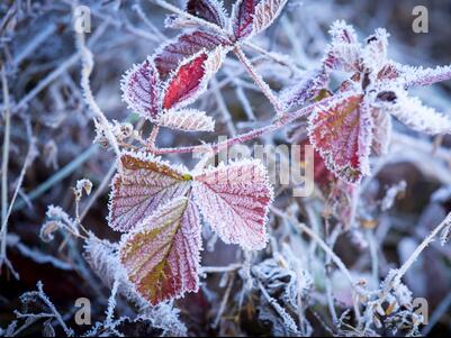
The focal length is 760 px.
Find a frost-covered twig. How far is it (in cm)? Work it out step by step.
Position in the image: (88, 89)
Endpoints: (77, 32), (116, 155)
Size in the image = sqrt((116 - 77)^2 + (155 - 32)^2) = 129 px
True size ≈ 5.9 cm
Depth = focal length * true size / size in the image = 760 * 5.9 / 129 = 34.8 cm
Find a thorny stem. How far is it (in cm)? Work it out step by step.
Position in the image: (250, 134)
Endpoints: (155, 154), (340, 96)
Size in the image = sqrt((340 - 155)^2 + (154 - 96)^2) = 194 px
True size ≈ 7.7 cm
Depth = focal length * true size / size in the image = 760 * 7.7 / 194 = 30.2 cm
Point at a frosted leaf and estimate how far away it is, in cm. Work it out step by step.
Position in the image: (164, 252)
Endpoints: (149, 301), (182, 197)
Size in the image = sqrt((182 - 149)^2 + (301 - 197)^2) = 109 px
True size ≈ 4.2 cm
Depth = focal length * true size / size in the image = 760 * 4.2 / 109 = 29.3 cm
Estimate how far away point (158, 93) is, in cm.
29.4
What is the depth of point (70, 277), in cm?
38.4
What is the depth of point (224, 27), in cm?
30.3
